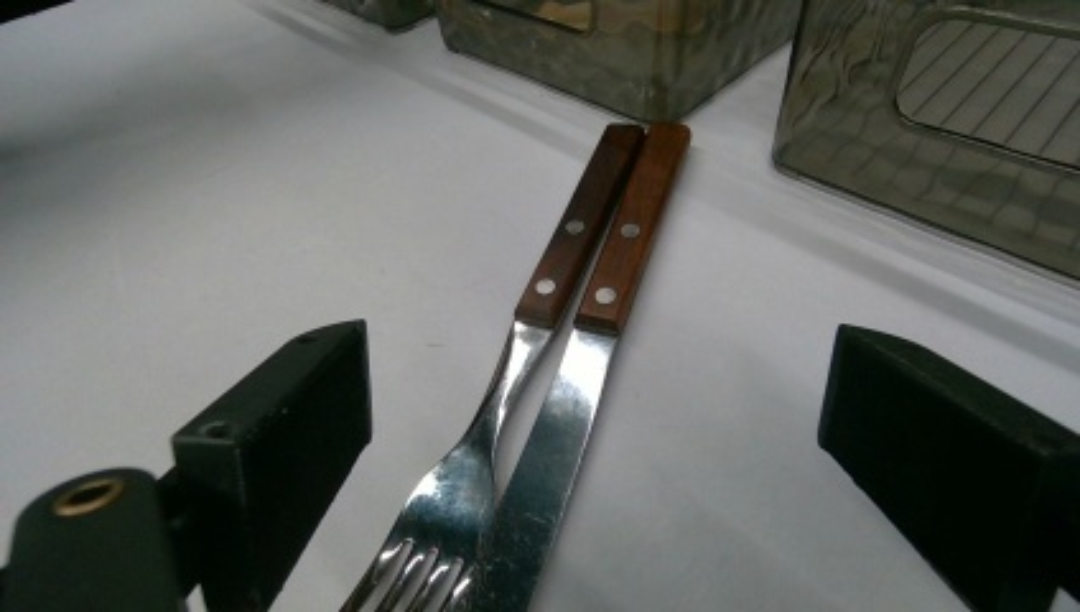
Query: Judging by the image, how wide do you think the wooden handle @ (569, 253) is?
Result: roughly 1.5 cm
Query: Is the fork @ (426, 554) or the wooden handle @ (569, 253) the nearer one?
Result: the fork
